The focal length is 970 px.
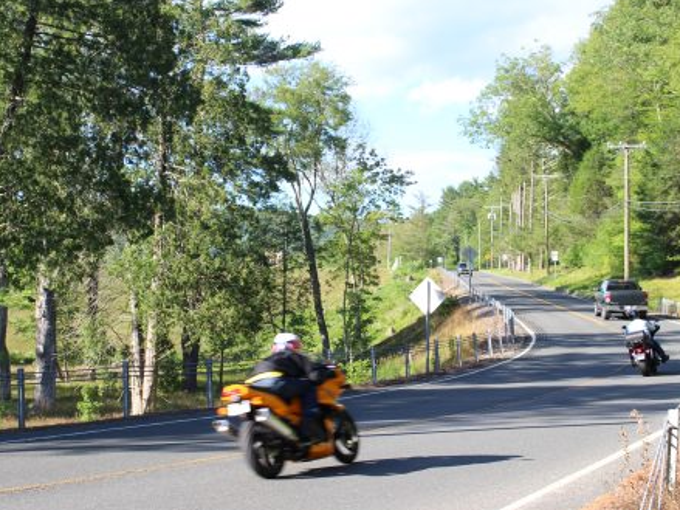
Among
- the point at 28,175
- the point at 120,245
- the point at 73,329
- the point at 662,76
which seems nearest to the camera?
the point at 28,175

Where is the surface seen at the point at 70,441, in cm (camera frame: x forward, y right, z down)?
(1454, -407, 281)

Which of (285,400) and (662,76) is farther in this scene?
(662,76)

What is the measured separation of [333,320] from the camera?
67690 millimetres

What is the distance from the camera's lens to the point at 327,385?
1117cm

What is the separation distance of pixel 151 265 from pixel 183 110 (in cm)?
951

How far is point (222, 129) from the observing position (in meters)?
33.4

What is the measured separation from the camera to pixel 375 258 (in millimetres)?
51104

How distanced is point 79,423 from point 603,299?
41135 millimetres

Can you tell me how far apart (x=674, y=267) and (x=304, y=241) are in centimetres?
3981

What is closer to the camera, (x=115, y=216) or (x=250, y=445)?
(x=250, y=445)

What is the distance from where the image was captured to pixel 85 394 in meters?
26.3

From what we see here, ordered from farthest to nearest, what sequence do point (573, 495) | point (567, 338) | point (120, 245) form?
point (567, 338) > point (120, 245) > point (573, 495)

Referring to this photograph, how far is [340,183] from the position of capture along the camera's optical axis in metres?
51.1

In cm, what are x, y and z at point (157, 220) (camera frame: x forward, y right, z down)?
(3207, -606, -113)

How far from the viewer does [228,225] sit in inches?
1281

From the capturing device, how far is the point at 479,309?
58253 millimetres

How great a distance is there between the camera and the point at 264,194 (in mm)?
34455

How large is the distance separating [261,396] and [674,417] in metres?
4.36

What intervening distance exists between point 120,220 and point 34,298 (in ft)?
53.1

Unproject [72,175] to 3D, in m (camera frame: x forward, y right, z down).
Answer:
(19.99, -5.54, -1.63)

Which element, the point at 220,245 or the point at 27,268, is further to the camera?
the point at 220,245

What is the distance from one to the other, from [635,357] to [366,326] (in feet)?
101
